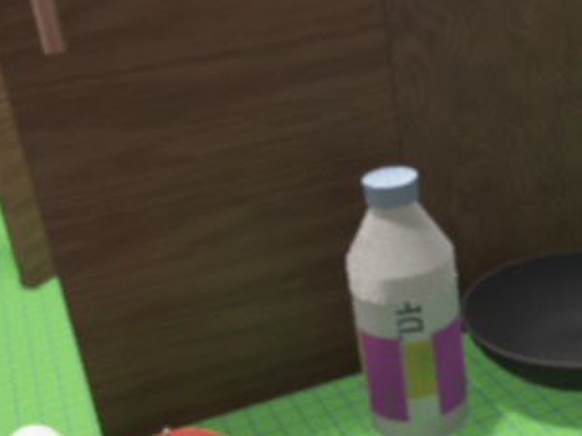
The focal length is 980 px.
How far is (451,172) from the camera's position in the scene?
25.23 inches

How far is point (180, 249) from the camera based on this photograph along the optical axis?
0.591 m

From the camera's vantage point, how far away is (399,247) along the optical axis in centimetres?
53.7

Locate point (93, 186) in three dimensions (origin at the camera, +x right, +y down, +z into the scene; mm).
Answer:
(-110, -18, 565)

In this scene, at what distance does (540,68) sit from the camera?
65.4 cm

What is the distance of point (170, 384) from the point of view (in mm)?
618

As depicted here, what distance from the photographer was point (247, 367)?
0.629m

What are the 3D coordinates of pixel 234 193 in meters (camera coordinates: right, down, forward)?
(-0.033, -0.014, 0.589)

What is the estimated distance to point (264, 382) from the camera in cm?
63.6

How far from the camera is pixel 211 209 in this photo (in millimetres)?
588

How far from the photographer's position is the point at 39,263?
0.876 meters
